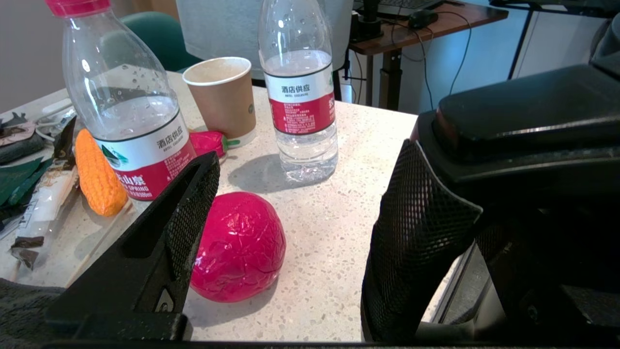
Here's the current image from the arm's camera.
Would you say the paper cup is wider than 4.6 centimeters?
[A] Yes
[B] No
Answer:
[A]
Which one is deeper in the image, the red foil ball or the toy corn?
[A] the red foil ball
[B] the toy corn
Answer:
[B]
I want to know how far the paper cup is from the camera.
[A] 52 centimeters
[B] 16 centimeters
[C] 35 centimeters
[D] 24 centimeters
Answer:
[C]
